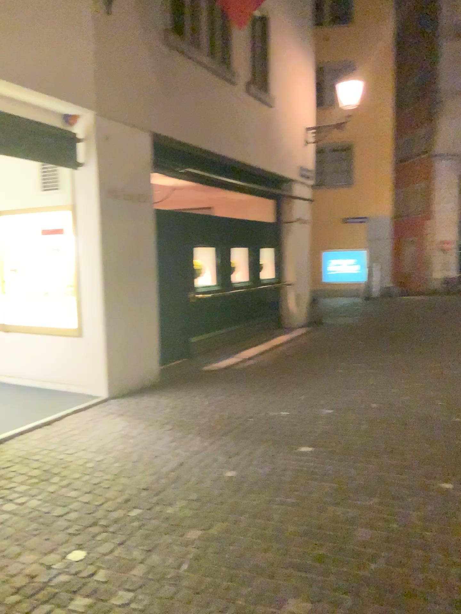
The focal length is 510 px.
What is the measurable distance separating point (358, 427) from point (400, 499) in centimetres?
130

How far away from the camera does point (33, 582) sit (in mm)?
2566

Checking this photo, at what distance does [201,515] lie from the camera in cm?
312

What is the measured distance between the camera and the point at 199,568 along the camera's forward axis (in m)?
2.57

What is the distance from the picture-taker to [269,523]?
2.96m

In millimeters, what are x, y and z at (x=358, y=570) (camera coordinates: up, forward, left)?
(-1312, 2473, -621)

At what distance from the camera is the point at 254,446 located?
13.9ft

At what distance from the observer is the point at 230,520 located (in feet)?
9.92

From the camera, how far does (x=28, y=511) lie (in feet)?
10.7

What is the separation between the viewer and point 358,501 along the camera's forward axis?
3.17 metres

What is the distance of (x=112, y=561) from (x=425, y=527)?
1.71 meters

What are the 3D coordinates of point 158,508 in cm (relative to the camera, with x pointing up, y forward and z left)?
(-133, 326, 45)

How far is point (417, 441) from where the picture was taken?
4.09 metres

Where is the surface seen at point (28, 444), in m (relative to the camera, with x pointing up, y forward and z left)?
(-1.22, 4.35, 1.71)
